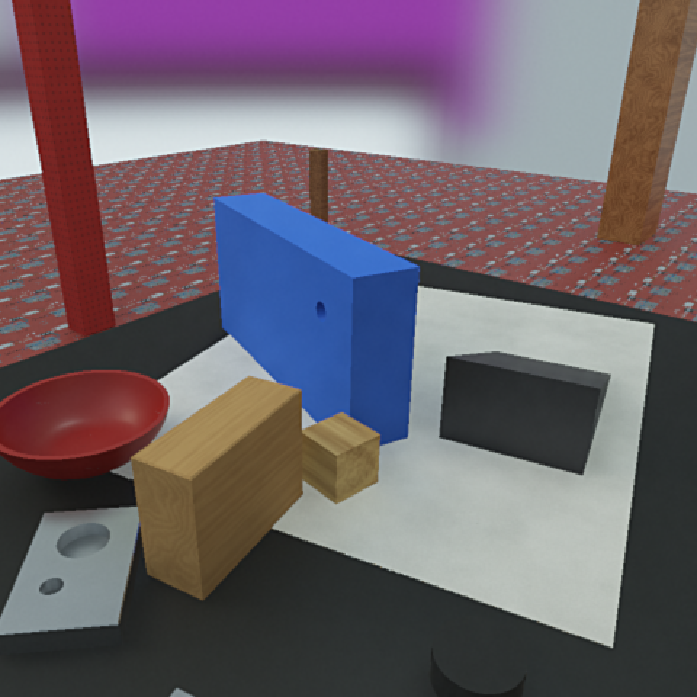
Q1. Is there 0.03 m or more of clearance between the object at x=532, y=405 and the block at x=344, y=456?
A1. yes

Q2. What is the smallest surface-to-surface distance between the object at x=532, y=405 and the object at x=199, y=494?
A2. about 0.09 m

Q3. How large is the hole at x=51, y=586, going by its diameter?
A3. about 0.01 m

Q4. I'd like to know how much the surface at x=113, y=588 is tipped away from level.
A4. about 0°

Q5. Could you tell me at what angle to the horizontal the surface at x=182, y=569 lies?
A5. about 90°

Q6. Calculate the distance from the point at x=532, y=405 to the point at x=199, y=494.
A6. about 0.18 m

